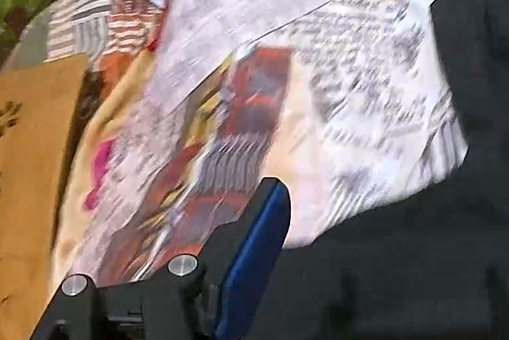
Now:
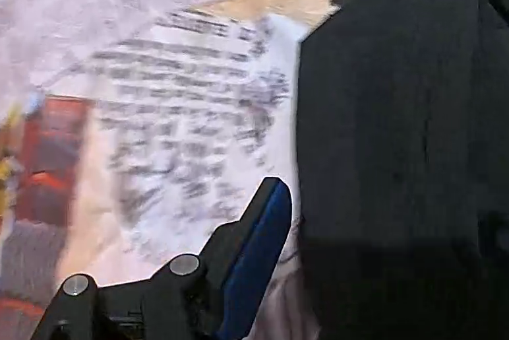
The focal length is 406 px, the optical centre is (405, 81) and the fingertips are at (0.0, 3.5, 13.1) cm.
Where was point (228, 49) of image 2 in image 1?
[381, 16]
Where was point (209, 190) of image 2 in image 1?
[382, 94]
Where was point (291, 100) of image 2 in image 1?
[428, 40]
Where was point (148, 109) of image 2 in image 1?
[333, 51]
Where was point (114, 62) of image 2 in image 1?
[304, 25]
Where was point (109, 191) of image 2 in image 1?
[309, 102]
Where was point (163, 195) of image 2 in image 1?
[349, 101]
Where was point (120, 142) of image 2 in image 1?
[316, 72]
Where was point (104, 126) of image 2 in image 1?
[303, 63]
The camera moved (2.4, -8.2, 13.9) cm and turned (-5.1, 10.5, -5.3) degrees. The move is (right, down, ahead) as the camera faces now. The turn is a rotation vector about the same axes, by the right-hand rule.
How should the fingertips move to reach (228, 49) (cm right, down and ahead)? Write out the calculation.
In image 1: (381, 16)
Lens distortion: too large to triangulate
Depth by eye ≈ 23.4 cm
Right of the camera ≈ -10.9 cm
Down from the camera ≈ -2.0 cm
Offset = (right, down, depth) - fingertips = (-10.9, -2.0, 23.4) - (0.0, 3.5, 13.1) = (-10.9, -5.5, 10.3) cm
Between the fingers? no
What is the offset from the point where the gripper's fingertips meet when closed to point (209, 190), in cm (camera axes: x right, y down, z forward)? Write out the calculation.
In image 1: (382, 94)
Lens distortion: too large to triangulate
Depth by eye ≈ 19.5 cm
Right of the camera ≈ -10.6 cm
Down from the camera ≈ 5.9 cm
Offset = (right, down, depth) - fingertips = (-10.6, 5.9, 19.5) - (0.0, 3.5, 13.1) = (-10.6, 2.4, 6.4) cm
Between the fingers? no
